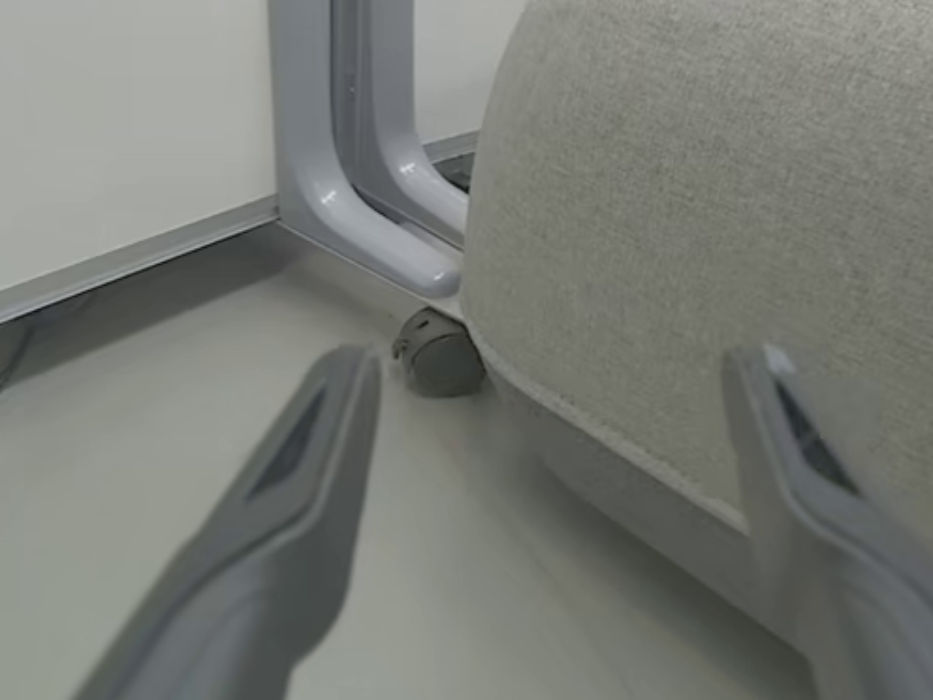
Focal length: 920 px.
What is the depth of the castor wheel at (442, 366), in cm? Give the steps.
Real size: about 6.0 cm
Opposite edges: (416, 315), (459, 397)
Size in pixels = sqrt((459 - 416)^2 + (397 - 315)^2) = 93 px
Depth = focal length * real size / size in pixels = 920 * 6.0 / 93 = 59.4 cm
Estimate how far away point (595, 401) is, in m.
0.408
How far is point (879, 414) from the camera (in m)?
0.315
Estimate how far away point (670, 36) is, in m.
0.336
